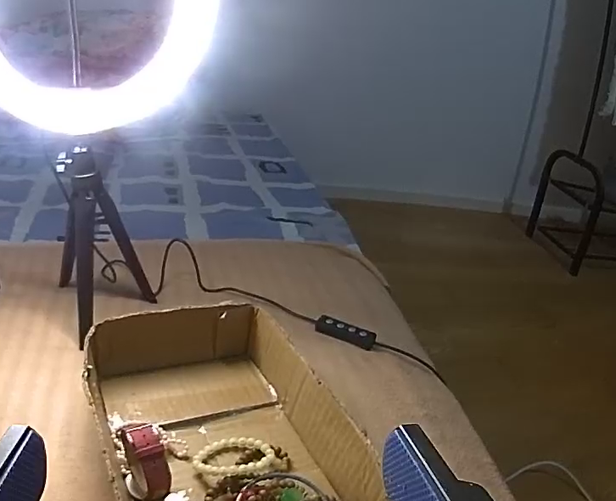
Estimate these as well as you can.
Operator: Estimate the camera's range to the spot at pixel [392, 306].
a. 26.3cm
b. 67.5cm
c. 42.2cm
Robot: b.
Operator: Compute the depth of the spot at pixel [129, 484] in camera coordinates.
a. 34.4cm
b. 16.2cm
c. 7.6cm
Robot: a.
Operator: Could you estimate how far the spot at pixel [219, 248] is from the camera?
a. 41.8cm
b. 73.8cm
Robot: b.
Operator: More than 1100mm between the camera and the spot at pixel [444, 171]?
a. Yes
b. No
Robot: a.
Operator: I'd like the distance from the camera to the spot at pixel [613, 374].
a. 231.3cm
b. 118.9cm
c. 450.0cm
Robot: b.
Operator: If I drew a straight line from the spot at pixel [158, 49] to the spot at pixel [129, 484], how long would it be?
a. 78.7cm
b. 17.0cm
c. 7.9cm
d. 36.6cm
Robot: d.
